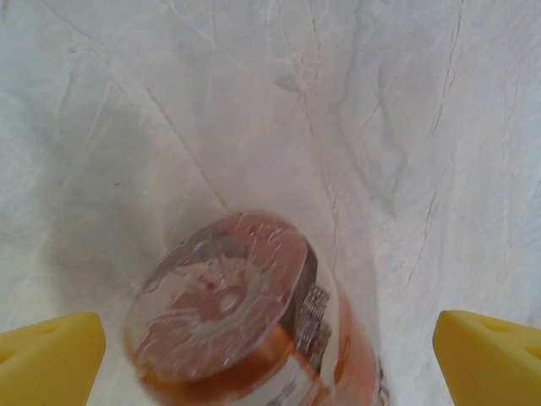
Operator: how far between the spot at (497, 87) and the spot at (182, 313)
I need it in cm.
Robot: 20.3
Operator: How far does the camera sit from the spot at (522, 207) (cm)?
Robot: 21.5
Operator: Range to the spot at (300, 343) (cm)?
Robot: 7.3
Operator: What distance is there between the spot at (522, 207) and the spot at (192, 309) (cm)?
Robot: 23.0
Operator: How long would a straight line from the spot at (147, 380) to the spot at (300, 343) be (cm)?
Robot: 3.9
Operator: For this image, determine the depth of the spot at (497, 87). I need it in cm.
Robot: 18.3
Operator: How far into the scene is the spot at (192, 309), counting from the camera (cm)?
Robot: 8.4
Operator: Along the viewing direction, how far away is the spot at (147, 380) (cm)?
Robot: 7.9
